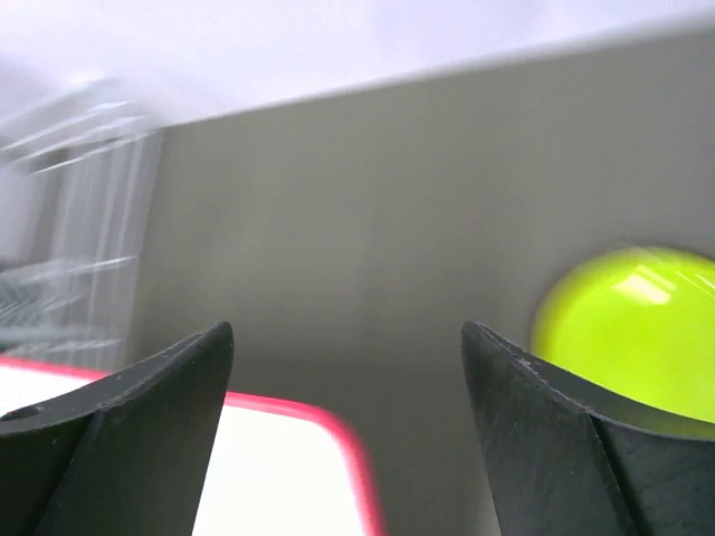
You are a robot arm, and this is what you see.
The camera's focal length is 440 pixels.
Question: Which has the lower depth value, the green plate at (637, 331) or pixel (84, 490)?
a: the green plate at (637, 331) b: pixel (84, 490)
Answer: b: pixel (84, 490)

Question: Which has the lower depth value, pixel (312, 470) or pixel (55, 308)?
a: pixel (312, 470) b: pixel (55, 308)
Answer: a: pixel (312, 470)

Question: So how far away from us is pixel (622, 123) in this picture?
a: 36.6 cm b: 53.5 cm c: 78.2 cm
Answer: a: 36.6 cm

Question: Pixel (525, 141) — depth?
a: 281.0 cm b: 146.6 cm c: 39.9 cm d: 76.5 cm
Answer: c: 39.9 cm

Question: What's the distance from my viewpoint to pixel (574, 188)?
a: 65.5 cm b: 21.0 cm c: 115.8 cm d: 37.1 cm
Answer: d: 37.1 cm

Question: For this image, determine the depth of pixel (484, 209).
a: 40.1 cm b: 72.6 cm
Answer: a: 40.1 cm

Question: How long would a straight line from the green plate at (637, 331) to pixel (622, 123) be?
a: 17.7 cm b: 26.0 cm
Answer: a: 17.7 cm

